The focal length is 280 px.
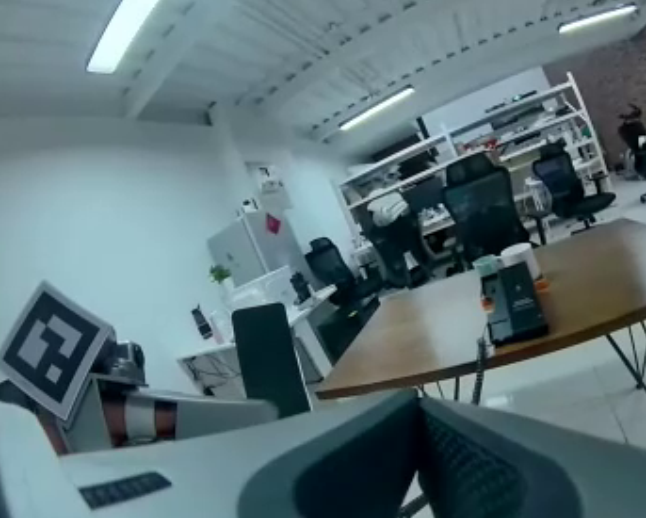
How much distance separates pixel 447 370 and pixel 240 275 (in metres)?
2.014

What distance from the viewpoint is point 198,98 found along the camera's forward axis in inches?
104.15

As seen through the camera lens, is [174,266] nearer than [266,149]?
Yes

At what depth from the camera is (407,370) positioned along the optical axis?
1.743 feet

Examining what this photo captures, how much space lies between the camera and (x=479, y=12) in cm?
213.0

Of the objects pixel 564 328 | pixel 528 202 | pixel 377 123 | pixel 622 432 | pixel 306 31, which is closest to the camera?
pixel 564 328

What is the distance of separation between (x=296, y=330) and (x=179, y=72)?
2.289 meters

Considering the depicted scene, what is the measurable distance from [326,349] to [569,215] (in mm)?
2320

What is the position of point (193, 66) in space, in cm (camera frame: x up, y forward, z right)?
(155.7, 217.1, -117.9)

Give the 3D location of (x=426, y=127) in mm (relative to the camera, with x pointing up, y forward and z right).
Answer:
(2087, 3970, 1516)

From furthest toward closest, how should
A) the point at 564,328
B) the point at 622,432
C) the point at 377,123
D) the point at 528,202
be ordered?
the point at 377,123
the point at 528,202
the point at 622,432
the point at 564,328

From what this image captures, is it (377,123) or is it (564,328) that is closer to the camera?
(564,328)

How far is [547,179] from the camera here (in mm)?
2033

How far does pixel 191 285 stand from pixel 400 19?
288.9 cm

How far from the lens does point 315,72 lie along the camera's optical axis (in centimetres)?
267.6

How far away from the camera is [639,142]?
1.652m

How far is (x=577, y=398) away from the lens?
77.0cm

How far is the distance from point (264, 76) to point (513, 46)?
10.320ft

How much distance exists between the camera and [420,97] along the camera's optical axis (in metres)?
3.609

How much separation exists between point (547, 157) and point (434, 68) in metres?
2.161

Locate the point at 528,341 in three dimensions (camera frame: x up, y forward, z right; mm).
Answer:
(-149, 390, 342)

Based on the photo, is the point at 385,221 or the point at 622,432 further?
the point at 385,221

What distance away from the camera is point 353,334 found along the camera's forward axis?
1888 mm
